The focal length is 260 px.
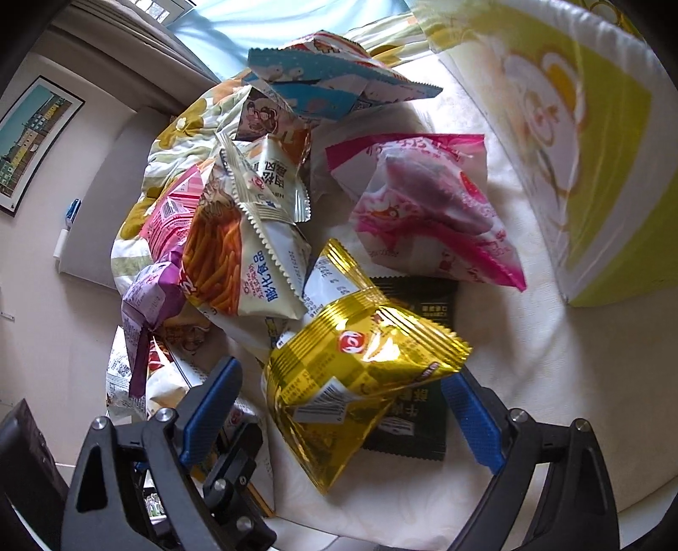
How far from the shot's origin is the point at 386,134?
0.466ft

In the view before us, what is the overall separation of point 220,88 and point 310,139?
121.9 cm

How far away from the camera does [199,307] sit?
146 millimetres

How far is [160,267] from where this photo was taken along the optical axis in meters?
0.161

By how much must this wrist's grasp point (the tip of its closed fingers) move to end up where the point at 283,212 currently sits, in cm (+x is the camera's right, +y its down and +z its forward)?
(-3.5, -8.2, 1.6)

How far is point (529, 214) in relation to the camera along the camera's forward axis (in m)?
0.115

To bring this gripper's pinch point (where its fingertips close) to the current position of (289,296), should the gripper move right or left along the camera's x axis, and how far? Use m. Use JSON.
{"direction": "left", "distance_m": 0.024}

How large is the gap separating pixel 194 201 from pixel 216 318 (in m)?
0.180

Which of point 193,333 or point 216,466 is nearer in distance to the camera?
point 216,466

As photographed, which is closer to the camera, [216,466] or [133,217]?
[216,466]

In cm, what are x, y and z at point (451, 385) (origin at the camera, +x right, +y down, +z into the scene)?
(4.7, 4.1, 9.7)

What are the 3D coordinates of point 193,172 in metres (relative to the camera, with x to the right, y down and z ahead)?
(-0.178, -0.142, 0.255)

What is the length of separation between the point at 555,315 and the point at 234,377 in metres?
0.157

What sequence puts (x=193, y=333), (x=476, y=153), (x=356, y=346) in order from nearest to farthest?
(x=356, y=346) < (x=476, y=153) < (x=193, y=333)

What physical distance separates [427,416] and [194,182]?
32.0 centimetres

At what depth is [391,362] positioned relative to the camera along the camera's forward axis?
0.088 metres

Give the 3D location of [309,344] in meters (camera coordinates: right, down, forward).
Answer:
(-0.013, 0.023, 0.105)

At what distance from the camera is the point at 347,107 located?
139 millimetres

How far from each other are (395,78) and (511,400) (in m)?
0.190

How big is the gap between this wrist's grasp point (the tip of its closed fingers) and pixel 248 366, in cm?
9.4

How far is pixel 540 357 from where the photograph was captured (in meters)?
0.096

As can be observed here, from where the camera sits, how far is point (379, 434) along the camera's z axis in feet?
0.411

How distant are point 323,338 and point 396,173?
0.249 feet

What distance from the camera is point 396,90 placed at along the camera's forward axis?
124mm

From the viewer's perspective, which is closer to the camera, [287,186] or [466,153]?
[466,153]

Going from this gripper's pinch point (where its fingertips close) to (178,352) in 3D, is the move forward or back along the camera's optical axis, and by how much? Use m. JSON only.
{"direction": "forward", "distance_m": 0.034}

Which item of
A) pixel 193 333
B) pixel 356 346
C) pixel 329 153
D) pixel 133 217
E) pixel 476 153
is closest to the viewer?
pixel 356 346
